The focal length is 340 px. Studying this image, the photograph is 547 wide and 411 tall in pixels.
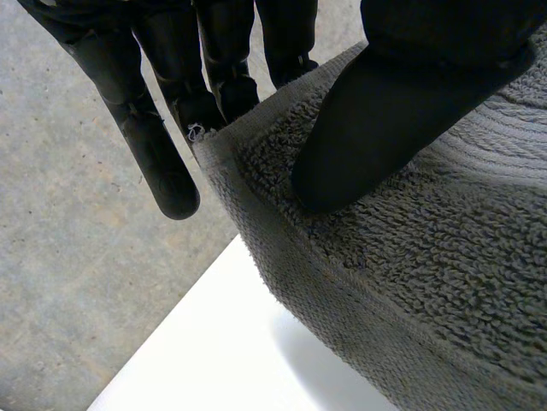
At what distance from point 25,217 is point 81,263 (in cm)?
8.7

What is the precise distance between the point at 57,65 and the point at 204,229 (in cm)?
27.8

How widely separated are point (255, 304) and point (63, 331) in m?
0.312

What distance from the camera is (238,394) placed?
0.692ft

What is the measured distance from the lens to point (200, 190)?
480 mm

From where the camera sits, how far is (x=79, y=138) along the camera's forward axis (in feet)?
1.405

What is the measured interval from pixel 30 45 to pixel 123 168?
17.8 cm

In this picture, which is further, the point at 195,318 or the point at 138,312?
the point at 138,312

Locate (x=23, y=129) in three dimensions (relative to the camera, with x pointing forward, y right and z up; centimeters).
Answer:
(40.9, -30.8, 9.7)

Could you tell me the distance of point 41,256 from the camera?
0.423 meters

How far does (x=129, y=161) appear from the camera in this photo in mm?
448

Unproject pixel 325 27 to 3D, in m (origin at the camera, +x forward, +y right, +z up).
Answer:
(0.525, 0.080, 0.284)

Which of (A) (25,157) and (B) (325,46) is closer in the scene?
(A) (25,157)

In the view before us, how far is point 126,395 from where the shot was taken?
0.370 metres

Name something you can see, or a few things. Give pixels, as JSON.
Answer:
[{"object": "towel", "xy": [410, 283]}]

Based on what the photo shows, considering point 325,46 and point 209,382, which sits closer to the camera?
point 209,382

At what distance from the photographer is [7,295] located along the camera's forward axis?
41.3 centimetres

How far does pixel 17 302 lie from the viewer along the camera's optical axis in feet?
1.370
